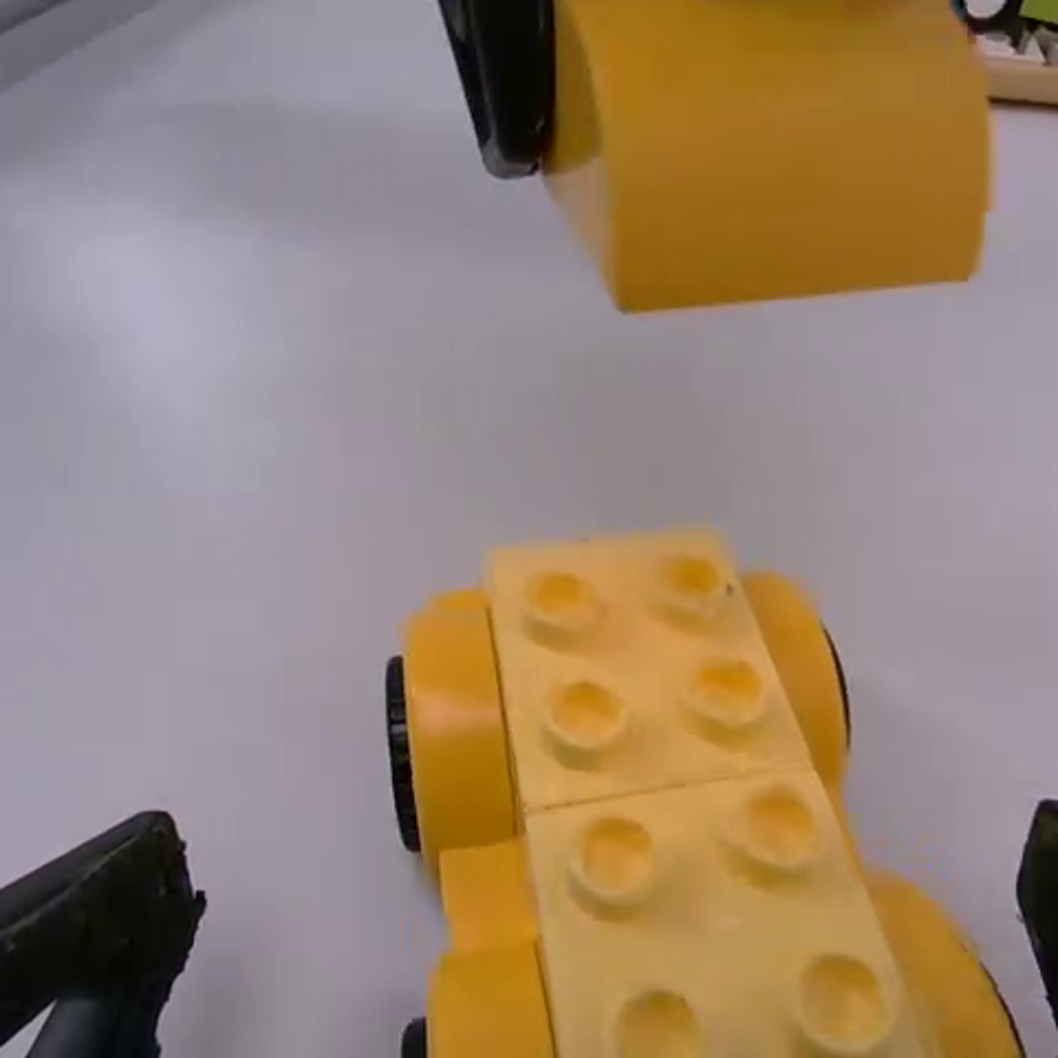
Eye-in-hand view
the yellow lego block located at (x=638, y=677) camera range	10.1 cm
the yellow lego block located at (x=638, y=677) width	3.2 cm
